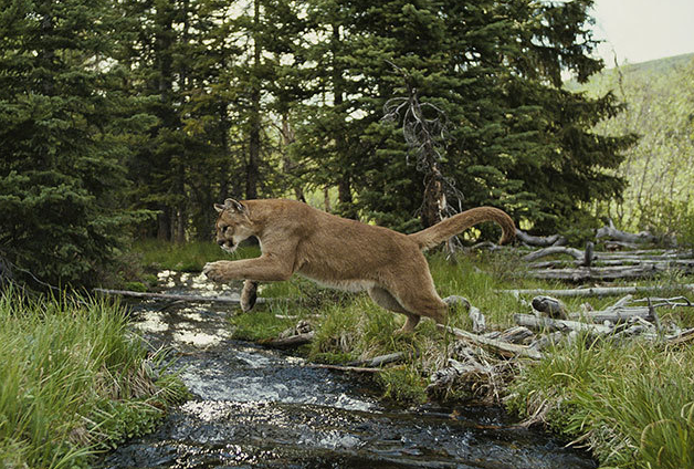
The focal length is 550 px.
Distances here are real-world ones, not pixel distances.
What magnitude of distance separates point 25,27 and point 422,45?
8445 millimetres

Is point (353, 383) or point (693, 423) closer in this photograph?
point (693, 423)

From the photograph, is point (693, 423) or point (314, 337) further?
point (314, 337)

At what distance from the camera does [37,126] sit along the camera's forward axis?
1032cm

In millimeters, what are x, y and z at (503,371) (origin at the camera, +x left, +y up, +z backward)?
(-1757, -1556, -6683)

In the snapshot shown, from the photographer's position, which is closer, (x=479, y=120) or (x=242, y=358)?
(x=242, y=358)

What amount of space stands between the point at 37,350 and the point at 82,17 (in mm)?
8724

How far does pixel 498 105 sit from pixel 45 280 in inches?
441

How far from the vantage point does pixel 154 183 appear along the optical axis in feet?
70.0

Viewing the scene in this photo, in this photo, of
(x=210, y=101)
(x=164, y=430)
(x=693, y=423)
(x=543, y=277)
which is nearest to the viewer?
(x=693, y=423)

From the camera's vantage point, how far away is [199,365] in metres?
7.29

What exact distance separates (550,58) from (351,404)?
15.2m

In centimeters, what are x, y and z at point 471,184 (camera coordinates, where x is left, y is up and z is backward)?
(-287, 120, -1343)

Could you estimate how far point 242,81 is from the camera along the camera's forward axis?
1740 centimetres

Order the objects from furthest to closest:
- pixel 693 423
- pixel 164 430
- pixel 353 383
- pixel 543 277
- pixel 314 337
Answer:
pixel 543 277, pixel 314 337, pixel 353 383, pixel 164 430, pixel 693 423

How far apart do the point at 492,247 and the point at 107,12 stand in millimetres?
10071

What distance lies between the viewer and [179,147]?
66.0 ft

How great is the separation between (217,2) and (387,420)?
17314mm

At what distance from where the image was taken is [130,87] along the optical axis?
69.1 feet

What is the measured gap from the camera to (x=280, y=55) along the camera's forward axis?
1754 centimetres

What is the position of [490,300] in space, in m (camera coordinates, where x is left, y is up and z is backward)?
(-2.07, -0.96, -8.55)

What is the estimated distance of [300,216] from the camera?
713 centimetres

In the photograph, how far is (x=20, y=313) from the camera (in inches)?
233
